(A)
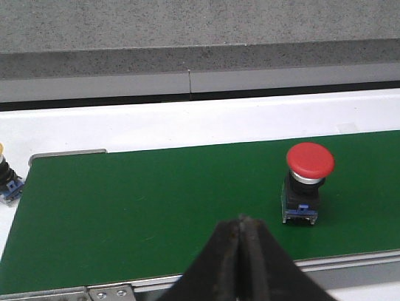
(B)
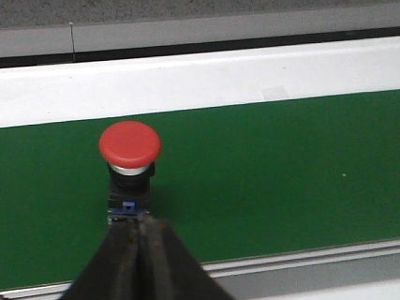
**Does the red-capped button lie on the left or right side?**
left

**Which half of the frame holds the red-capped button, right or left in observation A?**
right

